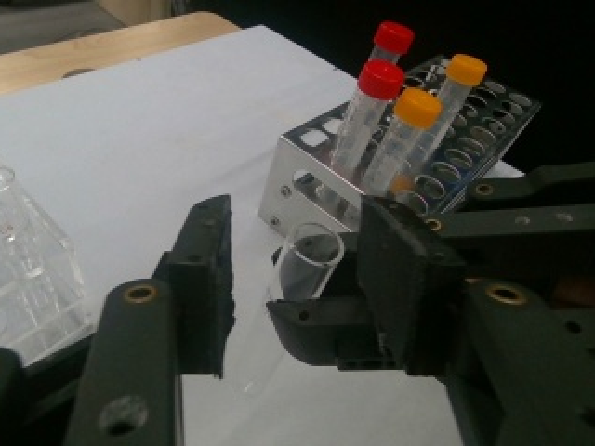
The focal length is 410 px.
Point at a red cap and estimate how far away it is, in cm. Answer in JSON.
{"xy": [382, 77], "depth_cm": 19.6}
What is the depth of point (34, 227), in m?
0.177
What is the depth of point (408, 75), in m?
0.346
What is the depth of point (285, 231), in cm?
28.9
